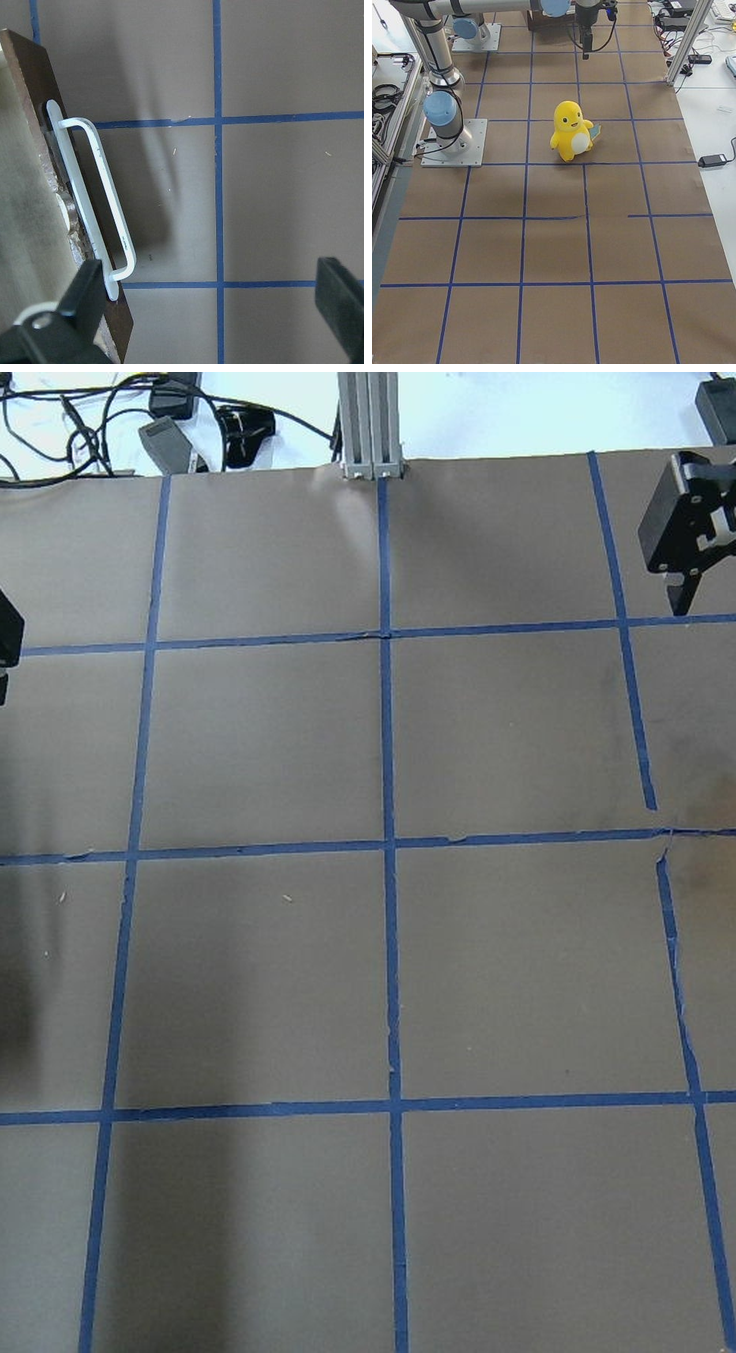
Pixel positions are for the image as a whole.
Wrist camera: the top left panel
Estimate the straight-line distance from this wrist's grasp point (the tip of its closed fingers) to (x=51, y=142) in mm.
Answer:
218

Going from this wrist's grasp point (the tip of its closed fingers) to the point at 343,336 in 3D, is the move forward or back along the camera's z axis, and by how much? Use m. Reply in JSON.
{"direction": "back", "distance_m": 0.039}

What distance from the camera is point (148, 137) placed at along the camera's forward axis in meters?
0.478

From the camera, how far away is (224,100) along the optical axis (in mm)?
462

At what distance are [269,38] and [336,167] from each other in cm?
18.9

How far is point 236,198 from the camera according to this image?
1.595ft

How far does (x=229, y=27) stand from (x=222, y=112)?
10.4cm

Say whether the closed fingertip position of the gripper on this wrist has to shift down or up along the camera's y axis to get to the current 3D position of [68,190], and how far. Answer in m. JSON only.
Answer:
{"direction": "up", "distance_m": 0.030}

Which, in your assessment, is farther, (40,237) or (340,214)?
(340,214)

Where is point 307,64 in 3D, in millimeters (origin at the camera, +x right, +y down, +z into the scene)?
(159, -148, 447)

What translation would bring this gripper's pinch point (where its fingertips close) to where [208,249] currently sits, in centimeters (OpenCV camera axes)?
(2.5, 5.7, 34.4)

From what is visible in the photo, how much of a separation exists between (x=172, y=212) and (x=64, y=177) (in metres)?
0.201

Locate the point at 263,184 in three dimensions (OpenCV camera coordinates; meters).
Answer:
(0.110, 0.003, 0.480)

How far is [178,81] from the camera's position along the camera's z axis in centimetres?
46.1

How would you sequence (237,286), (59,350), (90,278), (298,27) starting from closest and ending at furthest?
(59,350), (90,278), (298,27), (237,286)

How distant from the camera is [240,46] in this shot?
0.448m

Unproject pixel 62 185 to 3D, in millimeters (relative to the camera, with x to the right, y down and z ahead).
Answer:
(-107, 3, 320)

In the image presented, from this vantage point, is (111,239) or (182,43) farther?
(111,239)

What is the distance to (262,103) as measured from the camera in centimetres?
46.0

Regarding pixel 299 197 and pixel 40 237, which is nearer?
pixel 40 237

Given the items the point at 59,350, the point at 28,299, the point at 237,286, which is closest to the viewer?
the point at 59,350

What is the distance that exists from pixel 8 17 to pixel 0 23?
0.045 feet

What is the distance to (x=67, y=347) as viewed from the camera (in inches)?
3.41

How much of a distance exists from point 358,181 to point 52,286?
0.427m

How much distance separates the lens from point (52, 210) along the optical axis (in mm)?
443

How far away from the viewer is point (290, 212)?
0.486 metres

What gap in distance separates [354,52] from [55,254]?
45.5 cm
